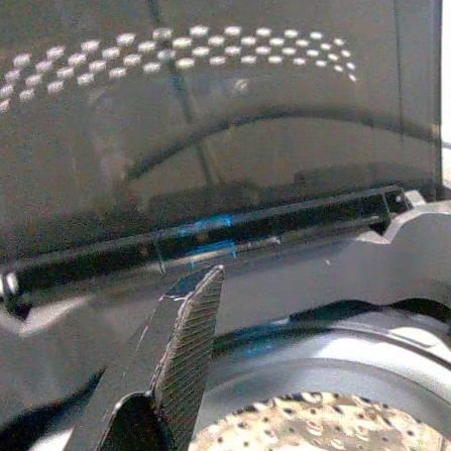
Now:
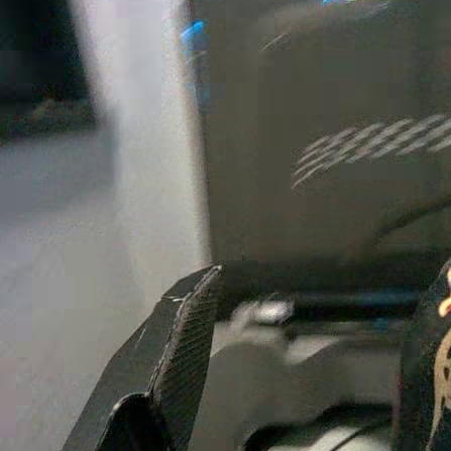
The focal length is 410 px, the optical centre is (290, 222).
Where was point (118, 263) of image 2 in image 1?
out of view
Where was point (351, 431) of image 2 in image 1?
hidden
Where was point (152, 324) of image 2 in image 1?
on the gripper
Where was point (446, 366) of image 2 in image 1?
on the gripper
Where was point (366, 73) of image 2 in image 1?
out of view
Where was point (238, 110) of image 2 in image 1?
out of view
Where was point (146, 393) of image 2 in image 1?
on the gripper
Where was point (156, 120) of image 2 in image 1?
out of view
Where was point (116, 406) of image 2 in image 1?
on the gripper
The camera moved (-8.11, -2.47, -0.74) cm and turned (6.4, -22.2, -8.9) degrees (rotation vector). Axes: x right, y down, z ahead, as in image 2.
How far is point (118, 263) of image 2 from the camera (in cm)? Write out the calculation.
Same point in image 1: out of view, so can't triangulate
Depth ≈ 49.1 cm
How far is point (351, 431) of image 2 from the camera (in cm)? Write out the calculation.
Same point in image 1: hidden, so can't triangulate
Depth ≈ 35.5 cm
